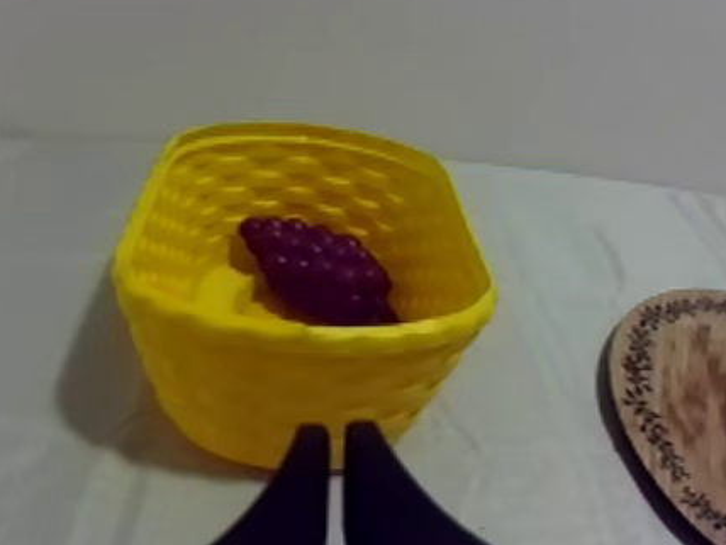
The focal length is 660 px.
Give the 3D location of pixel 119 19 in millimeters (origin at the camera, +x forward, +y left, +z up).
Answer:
(594, 242, 257)

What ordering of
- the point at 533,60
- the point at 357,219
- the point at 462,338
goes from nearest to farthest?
the point at 462,338 → the point at 357,219 → the point at 533,60

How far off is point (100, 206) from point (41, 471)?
0.955 ft

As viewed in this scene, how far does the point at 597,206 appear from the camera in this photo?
2.069ft

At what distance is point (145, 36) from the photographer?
607 mm

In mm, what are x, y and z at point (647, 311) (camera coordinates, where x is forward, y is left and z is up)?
(475, -221, -29)

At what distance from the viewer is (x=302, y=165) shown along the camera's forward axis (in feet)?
1.517

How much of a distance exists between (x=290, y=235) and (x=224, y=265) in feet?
0.175

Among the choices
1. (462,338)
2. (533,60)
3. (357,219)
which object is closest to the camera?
(462,338)

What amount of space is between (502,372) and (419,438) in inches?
3.29

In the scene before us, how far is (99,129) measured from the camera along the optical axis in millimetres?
657

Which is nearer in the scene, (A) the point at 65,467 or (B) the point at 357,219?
(A) the point at 65,467

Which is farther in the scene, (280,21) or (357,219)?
(280,21)

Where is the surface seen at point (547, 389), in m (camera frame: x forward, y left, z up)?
(0.409, -0.119, -0.075)

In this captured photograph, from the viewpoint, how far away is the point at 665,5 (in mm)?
611

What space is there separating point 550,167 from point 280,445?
0.526m

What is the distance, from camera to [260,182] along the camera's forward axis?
1.514 feet

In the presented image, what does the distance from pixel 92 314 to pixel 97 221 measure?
0.130 metres

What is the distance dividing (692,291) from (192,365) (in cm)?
41.8

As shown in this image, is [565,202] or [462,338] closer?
[462,338]

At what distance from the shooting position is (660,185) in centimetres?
69.4

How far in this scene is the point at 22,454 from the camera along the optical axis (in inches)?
12.51

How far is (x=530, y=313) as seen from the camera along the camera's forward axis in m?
0.473
